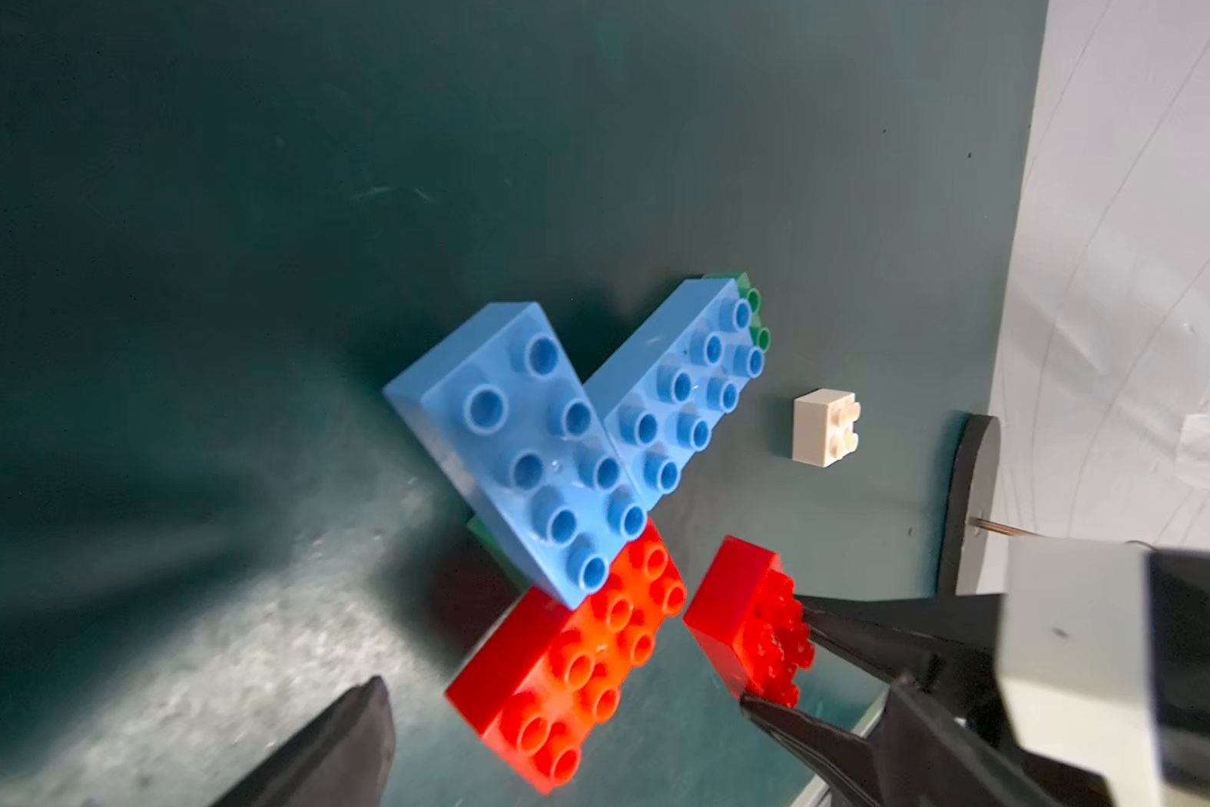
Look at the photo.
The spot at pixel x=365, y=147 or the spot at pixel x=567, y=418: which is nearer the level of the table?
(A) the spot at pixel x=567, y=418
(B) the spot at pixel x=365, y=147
B
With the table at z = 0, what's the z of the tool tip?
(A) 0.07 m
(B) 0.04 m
A
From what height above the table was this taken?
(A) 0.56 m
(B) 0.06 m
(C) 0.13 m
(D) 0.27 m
C
